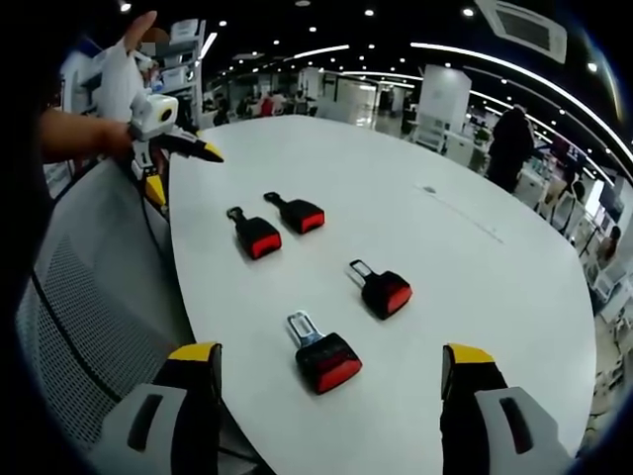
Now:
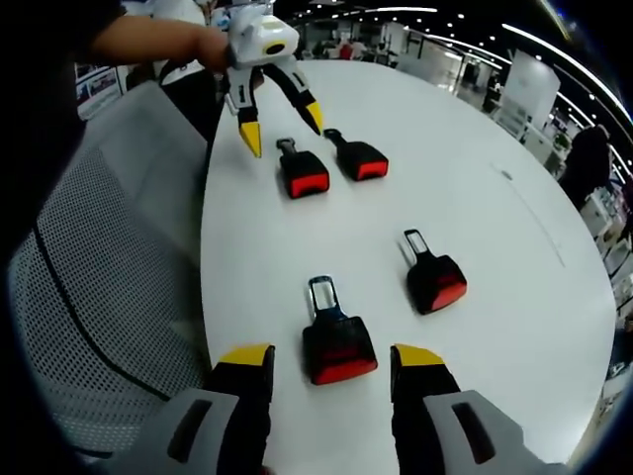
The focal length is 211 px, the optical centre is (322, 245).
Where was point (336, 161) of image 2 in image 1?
[281, 221]
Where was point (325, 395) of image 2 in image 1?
[327, 401]
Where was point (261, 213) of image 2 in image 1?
[231, 275]
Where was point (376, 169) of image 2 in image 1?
[316, 220]
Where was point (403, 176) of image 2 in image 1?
[339, 220]
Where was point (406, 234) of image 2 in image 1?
[352, 264]
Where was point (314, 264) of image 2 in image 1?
[285, 305]
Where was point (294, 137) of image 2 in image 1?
[240, 206]
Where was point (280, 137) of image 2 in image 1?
[228, 208]
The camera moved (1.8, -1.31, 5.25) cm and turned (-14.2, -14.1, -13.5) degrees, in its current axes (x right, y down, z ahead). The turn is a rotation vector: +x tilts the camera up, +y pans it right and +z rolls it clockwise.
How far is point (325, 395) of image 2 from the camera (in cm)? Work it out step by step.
In image 1: (327, 401)
Lens distortion: too large to triangulate
Depth ~ 14.0 cm
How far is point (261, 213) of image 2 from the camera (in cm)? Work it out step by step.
In image 1: (231, 275)
Lens distortion: too large to triangulate
Depth ~ 24.1 cm
